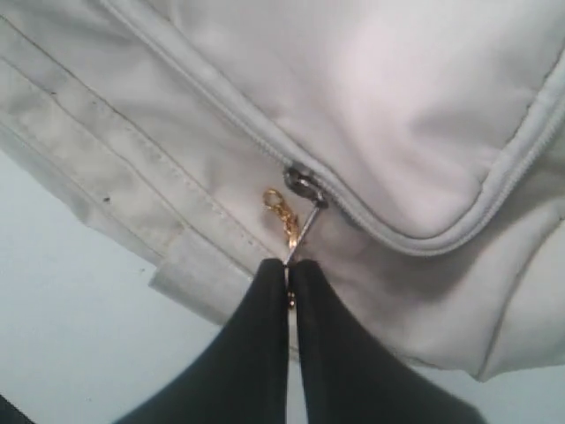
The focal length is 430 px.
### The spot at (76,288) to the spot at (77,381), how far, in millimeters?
approximately 68 millimeters

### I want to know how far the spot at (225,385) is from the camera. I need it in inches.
approximately 2.6 inches

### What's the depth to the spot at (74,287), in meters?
approximately 0.305 meters

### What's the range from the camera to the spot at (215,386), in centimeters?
approximately 6.6 centimeters

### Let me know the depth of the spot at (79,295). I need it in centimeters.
approximately 30.6 centimeters

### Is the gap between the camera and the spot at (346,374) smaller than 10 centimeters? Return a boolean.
true

